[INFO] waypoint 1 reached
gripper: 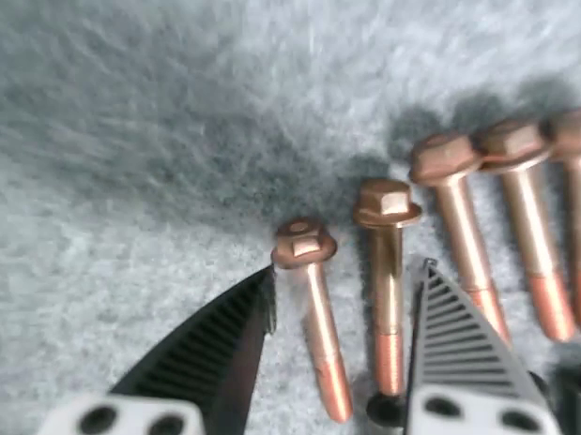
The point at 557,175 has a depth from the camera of 13 cm.
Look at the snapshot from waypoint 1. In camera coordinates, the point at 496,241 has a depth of 14 cm.
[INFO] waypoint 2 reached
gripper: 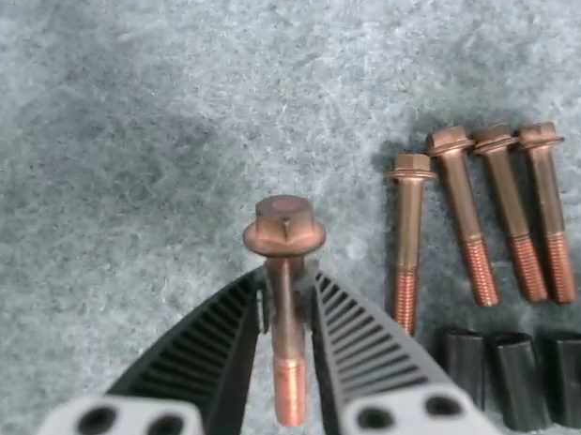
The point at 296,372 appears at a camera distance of 13 cm.
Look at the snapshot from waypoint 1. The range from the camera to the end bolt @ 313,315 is 14 cm.
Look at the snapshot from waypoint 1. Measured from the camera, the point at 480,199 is 13 cm away.
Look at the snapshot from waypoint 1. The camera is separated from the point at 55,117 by 13 cm.
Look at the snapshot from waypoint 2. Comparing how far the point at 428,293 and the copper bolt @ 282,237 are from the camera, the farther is the point at 428,293.
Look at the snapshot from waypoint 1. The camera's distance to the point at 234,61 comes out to 12 cm.
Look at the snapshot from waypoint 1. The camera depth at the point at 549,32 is 12 cm.
